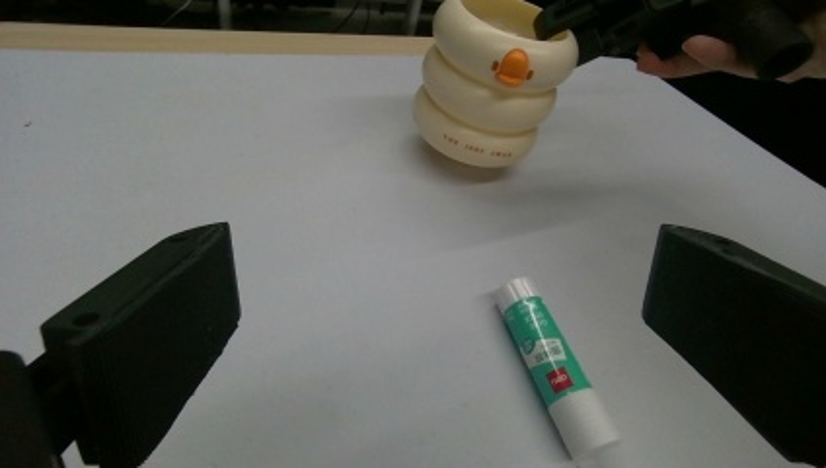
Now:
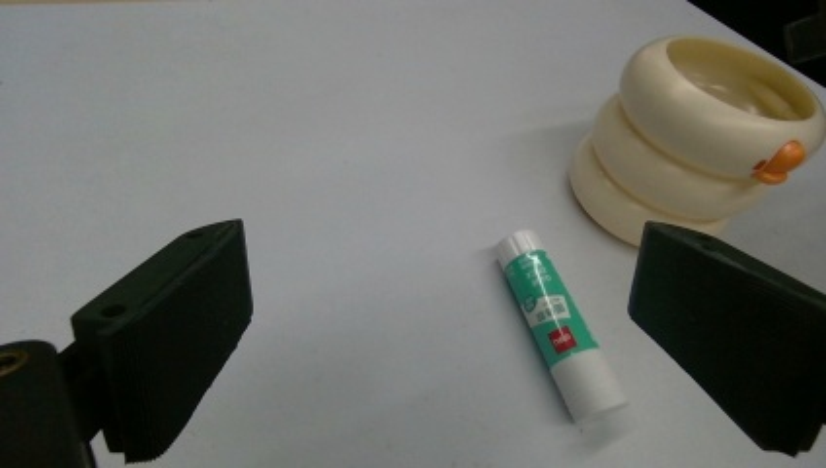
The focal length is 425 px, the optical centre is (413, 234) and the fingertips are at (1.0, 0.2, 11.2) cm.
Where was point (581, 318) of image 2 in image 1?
[576, 361]
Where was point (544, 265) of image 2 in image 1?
[539, 311]
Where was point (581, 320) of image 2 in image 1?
[576, 362]
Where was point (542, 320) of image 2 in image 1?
[540, 361]
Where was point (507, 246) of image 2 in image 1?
[506, 292]
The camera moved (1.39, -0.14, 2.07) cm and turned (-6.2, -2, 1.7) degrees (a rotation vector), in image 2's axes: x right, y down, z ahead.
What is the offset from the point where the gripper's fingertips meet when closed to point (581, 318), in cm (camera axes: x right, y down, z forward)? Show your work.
Match in image 1: (576, 361)
Lens distortion: small
Corrected for the turn = (576, 361) rotated by (6.2, 2, -1.7) degrees = (592, 309)
Disparity in x = 592 - 581 = 11 px
Pixels from centre = 592 - 413 = 179 px
Depth = (focal length * move right - pixels from centre * move ahead) / disparity = (425 * 1.39 - 179 * 2.07) / 11 = (590.75 - 370.53) / 11 = 220.22 / 11 = 20.0 cm
Right of the camera = (x - centre x) * depth / focal length = (581 - 413) * 20.0 / 425 = 7.9 cm
Down from the camera = (y - centre y) * depth / focal length = (318 - 234) * 20.0 / 425 = 4.0 cm
From the fingertips = (right, down, depth) - fingertips = (7.9, 4.0, 20.0) - (1.0, 0.2, 11.2) = (6.9, 3.8, 8.8) cm
Between the fingers? no
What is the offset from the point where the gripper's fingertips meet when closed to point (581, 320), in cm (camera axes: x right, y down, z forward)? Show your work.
Match in image 1: (576, 362)
Lens distortion: small
Corrected for the turn = (576, 362) rotated by (6.2, 2, -1.7) degrees = (592, 310)
Disparity in x = 592 - 581 = 11 px
Pixels from centre = 592 - 413 = 179 px
Depth = (focal length * move right - pixels from centre * move ahead) / disparity = (425 * 1.39 - 179 * 2.07) / 11 = (590.75 - 370.53) / 11 = 220.22 / 11 = 20.0 cm
Right of the camera = (x - centre x) * depth / focal length = (581 - 413) * 20.0 / 425 = 7.9 cm
Down from the camera = (y - centre y) * depth / focal length = (320 - 234) * 20.0 / 425 = 4.0 cm
From the fingertips = (right, down, depth) - fingertips = (7.9, 4.0, 20.0) - (1.0, 0.2, 11.2) = (6.9, 3.8, 8.8) cm
Between the fingers? no
